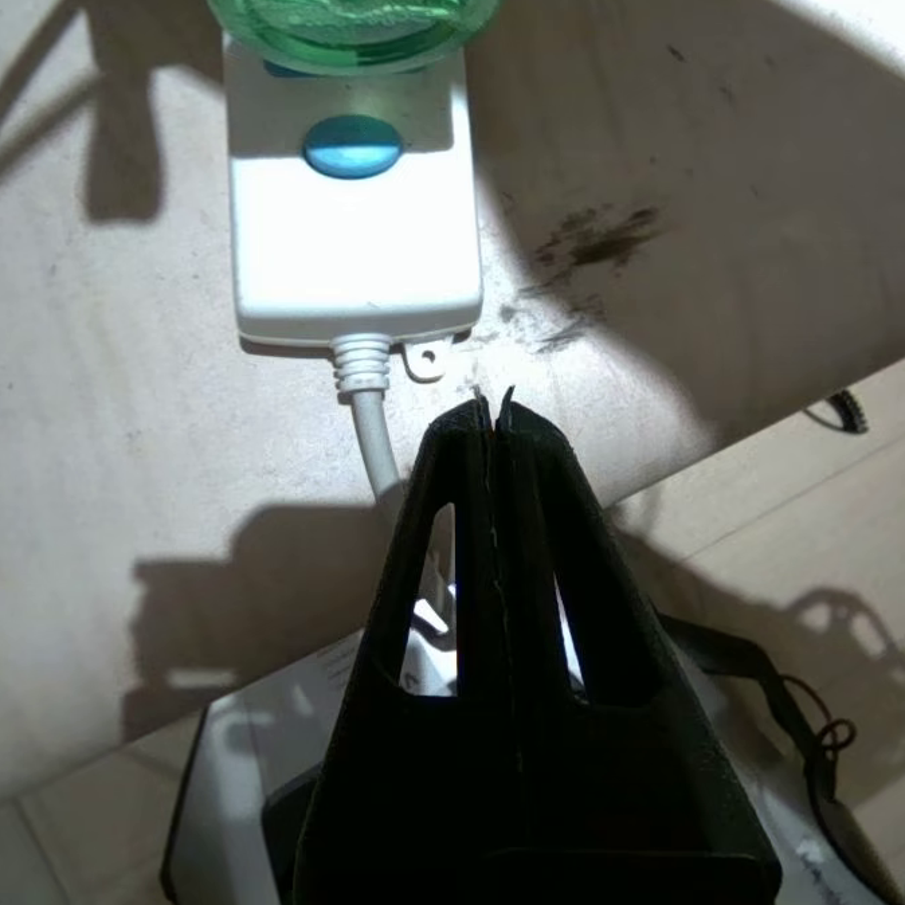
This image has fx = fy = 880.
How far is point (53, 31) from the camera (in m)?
0.221
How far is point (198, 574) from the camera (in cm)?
21.5
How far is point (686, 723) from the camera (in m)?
0.081
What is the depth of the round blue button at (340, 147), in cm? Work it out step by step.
Physical size ≈ 2.2 cm
Endpoints: (301, 147), (403, 147)
Size in the image = 403 - 301 = 102 px
Depth = focal length · physical size / size in the image = 880 · 2.2 / 102 = 19.0 cm
